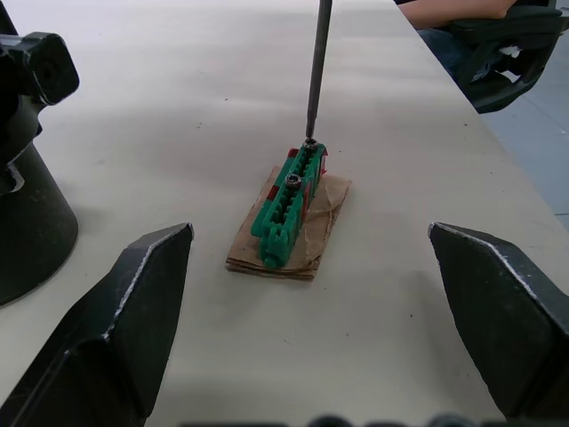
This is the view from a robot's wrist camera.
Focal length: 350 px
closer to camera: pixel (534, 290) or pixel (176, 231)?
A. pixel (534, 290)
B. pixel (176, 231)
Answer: A
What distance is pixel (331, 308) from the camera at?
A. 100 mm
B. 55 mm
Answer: A
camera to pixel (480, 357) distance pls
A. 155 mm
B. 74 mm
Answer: B
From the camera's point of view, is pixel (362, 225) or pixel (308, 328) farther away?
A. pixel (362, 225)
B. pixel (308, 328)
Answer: A
